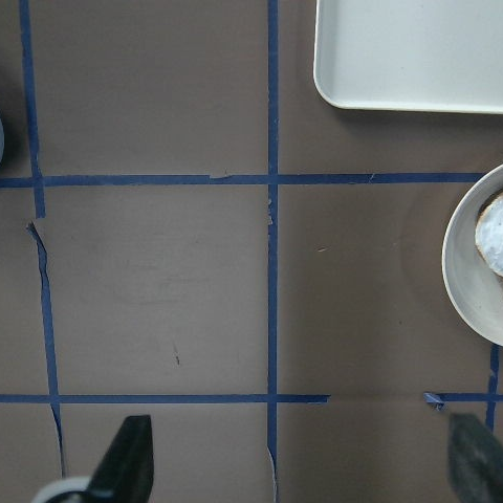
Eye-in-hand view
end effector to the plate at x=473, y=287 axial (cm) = 34
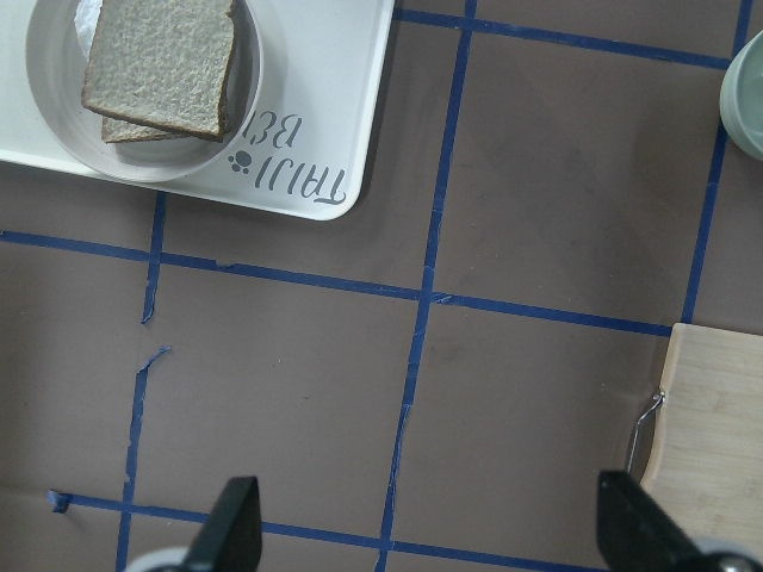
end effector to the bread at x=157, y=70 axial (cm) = 29
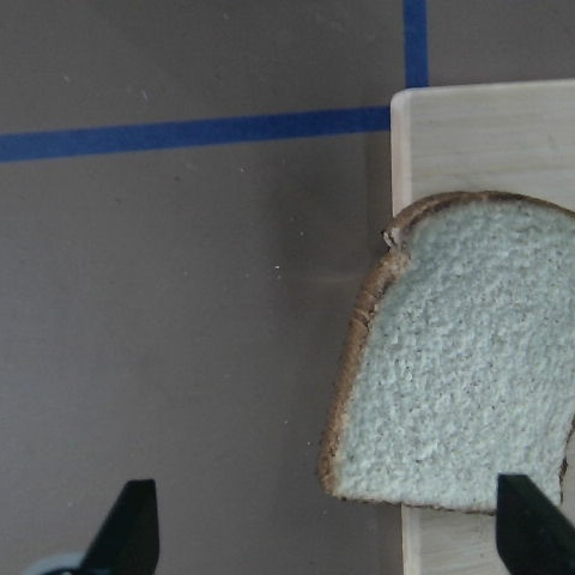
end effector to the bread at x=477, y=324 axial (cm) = 7
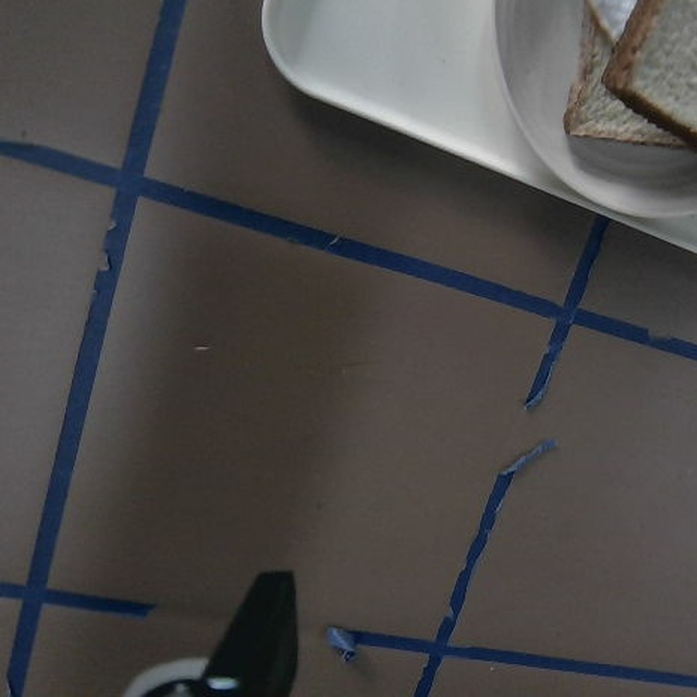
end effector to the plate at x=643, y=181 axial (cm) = 24
